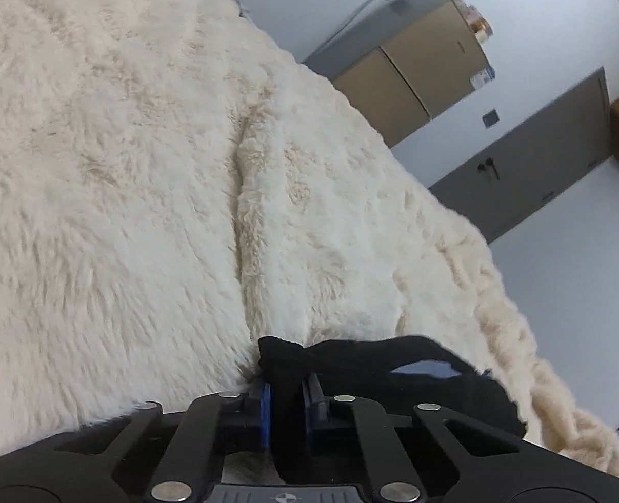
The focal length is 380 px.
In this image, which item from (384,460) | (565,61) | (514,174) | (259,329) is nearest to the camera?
(384,460)

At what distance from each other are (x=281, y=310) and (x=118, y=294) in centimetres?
8.8

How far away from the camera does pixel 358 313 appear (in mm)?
246

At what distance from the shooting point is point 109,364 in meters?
0.086

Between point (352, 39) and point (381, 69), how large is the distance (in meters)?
0.252

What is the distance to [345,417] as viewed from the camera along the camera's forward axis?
0.307 ft

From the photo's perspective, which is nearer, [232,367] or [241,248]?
[232,367]

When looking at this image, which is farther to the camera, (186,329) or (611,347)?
(611,347)

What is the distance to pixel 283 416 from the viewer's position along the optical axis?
0.125 m

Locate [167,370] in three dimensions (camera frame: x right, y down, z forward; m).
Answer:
(-0.042, 0.035, 0.105)

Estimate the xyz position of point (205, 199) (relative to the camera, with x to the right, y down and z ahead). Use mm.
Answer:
(-49, -25, 177)

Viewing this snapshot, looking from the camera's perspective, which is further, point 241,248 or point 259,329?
point 241,248

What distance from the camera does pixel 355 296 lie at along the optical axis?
0.257m

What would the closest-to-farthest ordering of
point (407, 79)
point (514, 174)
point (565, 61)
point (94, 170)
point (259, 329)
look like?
point (94, 170) → point (259, 329) → point (407, 79) → point (565, 61) → point (514, 174)

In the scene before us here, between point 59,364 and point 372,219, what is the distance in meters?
0.353

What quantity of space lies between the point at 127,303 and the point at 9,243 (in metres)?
0.040

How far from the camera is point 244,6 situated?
1.283 m

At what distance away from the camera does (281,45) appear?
4.730 ft

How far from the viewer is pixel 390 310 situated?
0.302 m

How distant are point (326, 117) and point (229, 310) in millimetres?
406

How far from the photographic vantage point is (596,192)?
7.160ft

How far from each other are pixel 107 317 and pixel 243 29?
0.564 metres

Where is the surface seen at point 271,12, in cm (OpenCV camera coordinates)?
(-13.3, -96.3, 132.8)
